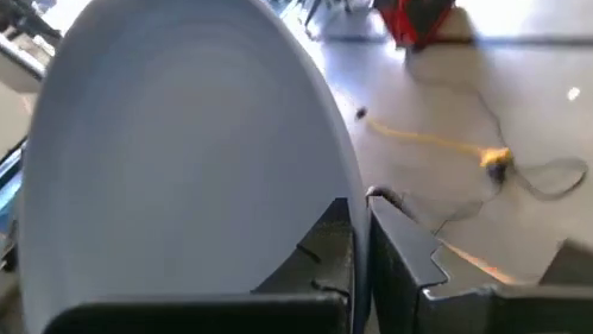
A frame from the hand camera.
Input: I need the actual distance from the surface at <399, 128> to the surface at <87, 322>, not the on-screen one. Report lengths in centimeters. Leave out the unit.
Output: 201
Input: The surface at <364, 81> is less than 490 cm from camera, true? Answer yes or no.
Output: yes
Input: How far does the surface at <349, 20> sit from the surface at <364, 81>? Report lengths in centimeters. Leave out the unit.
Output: 98
